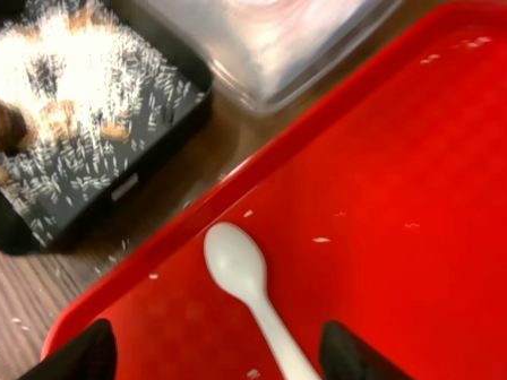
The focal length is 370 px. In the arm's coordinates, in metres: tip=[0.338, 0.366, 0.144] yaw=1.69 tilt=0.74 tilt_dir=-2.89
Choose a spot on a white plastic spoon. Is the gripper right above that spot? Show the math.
White plastic spoon: at (234, 258)
Where the gripper would land: (244, 326)
Error right in the picture: about -0.005 m
Error up in the picture: about 0.042 m
Picture right, in the arm's axes = (cos(yaw), sin(yaw)) = (cos(1.69), sin(1.69)) = (-0.119, 0.993)
Picture up, in the arm's axes = (-sin(yaw), cos(yaw)) = (-0.993, -0.119)
Move = error right * picture right + error up * picture up = -0.005 * (-0.119, 0.993) + 0.042 * (-0.993, -0.119) = (-0.041, -0.010) m
New position = tip + move = (0.338, 0.366) + (-0.041, -0.010) = (0.297, 0.356) m
Length of the move = sqrt((-0.041)^2 + (-0.010)^2) = 0.042 m
Lined up (within 0.02 m)? 0.042 >= 0.02, so no
